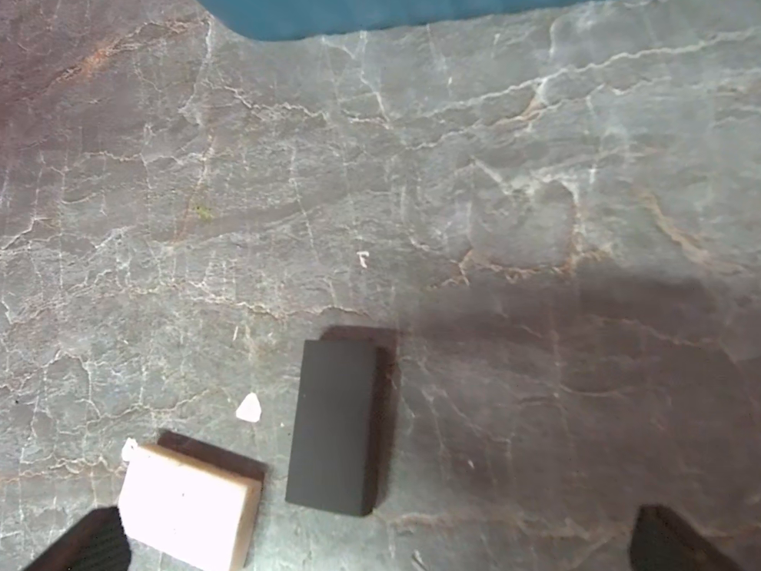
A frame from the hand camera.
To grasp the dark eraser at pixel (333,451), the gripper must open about 0.025 m.
